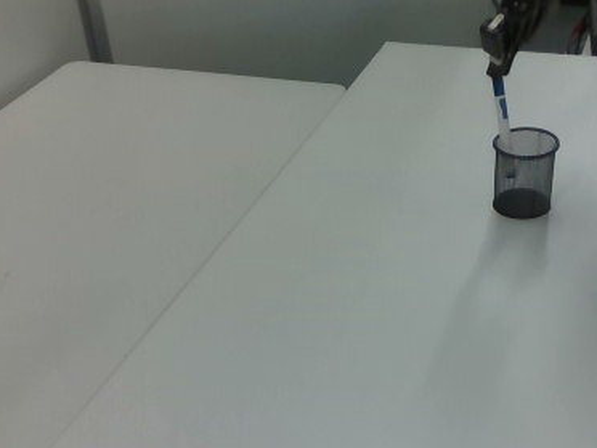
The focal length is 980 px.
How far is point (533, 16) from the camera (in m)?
1.260
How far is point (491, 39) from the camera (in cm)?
124.0
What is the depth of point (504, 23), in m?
1.250
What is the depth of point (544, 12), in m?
1.295
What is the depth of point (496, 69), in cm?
130.8
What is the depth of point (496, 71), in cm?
131.1
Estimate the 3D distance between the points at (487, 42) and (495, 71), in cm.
6.0
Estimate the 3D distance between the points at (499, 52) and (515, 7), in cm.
6.3
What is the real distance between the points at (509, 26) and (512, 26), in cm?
0.7
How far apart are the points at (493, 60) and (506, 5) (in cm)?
9.2
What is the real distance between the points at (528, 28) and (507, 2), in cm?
6.8
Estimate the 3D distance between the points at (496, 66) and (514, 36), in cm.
5.4
